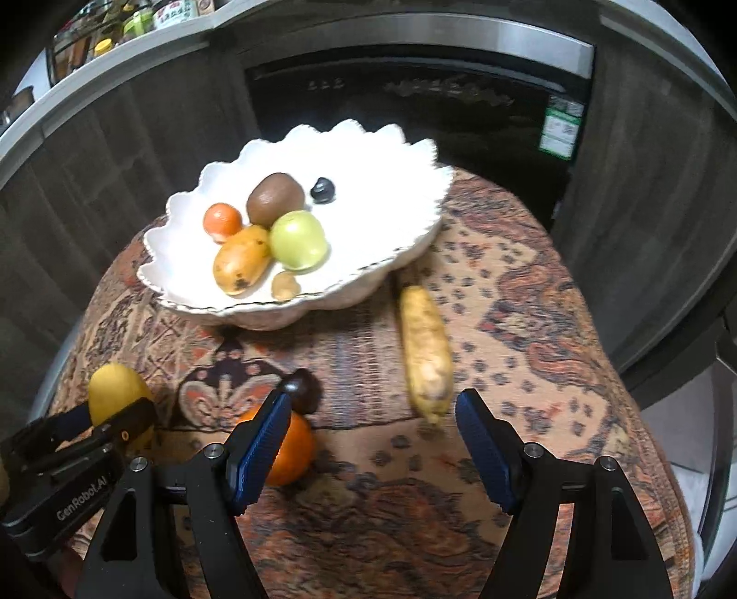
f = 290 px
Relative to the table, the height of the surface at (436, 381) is 2 centimetres.
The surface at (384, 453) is 0 centimetres above the table.
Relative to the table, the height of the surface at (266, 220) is 3 centimetres.
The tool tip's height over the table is 4 centimetres.
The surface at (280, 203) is 4 centimetres above the table.
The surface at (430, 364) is 2 centimetres above the table.
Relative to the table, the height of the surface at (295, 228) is 5 centimetres.
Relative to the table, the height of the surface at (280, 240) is 4 centimetres.
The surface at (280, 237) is 4 centimetres above the table.
